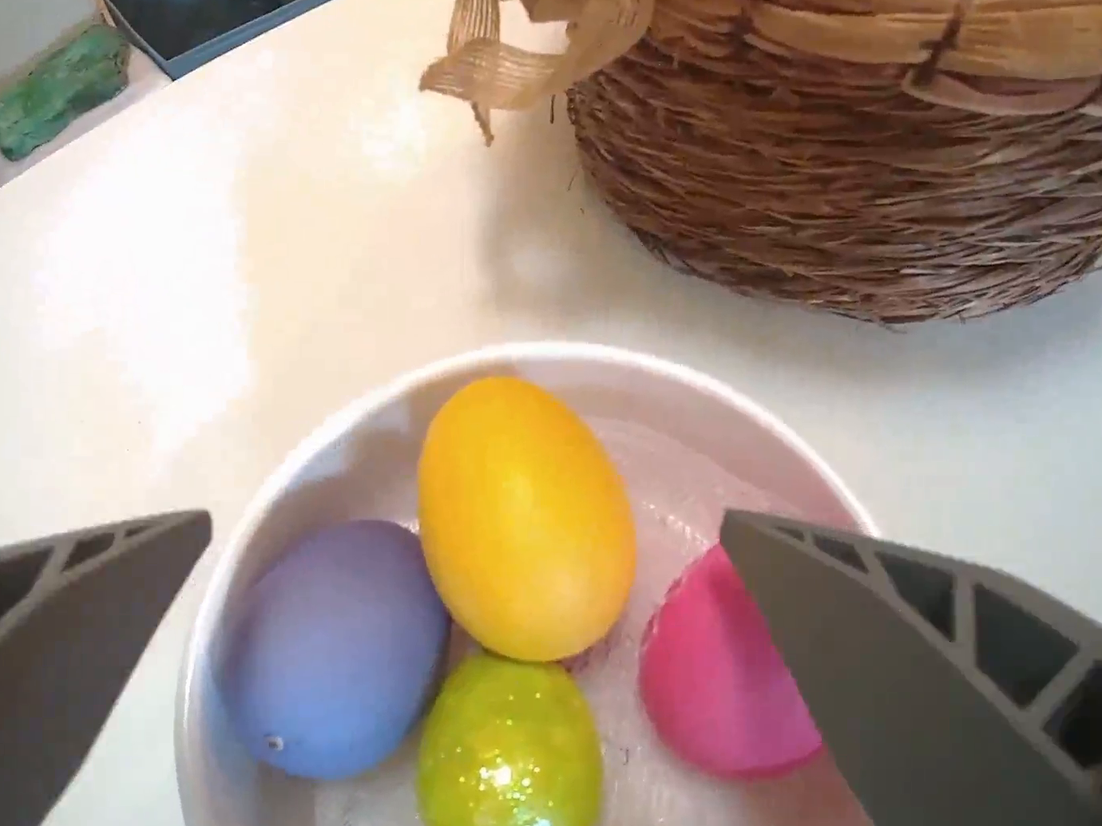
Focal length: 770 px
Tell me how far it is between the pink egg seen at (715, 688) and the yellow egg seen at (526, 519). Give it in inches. 1.8 inches
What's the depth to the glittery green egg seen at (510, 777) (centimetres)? 12.6 centimetres
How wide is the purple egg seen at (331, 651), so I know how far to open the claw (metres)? 0.039 metres
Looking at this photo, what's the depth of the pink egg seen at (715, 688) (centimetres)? 13.2 centimetres
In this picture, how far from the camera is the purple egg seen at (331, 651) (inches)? 5.2 inches
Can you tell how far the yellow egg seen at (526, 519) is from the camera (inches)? 5.4 inches
